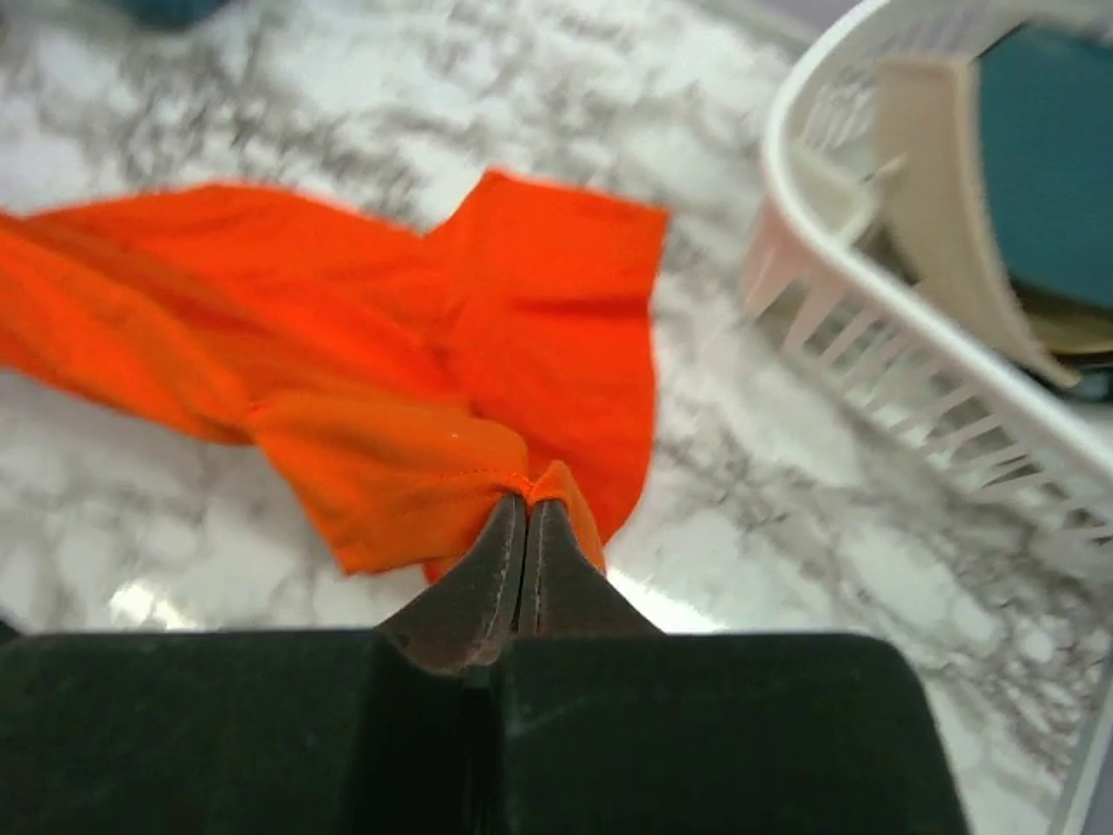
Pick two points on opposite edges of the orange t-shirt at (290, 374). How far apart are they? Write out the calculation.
Real span ≈ 43.0 cm
Endpoints: (25, 374), (653, 374)
Span in the image = 653 - 25 = 628 px
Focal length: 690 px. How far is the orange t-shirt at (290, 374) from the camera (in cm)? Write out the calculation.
Distance from the camera = focal length × real span / span in the image = 690 × 43.0 / 628 = 47.2 cm
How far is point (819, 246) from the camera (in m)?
0.355
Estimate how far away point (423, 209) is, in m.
0.539
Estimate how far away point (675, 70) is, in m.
0.592
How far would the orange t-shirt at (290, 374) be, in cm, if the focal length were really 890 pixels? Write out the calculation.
Distance from the camera = focal length × real span / span in the image = 890 × 43.0 / 628 = 60.9 cm
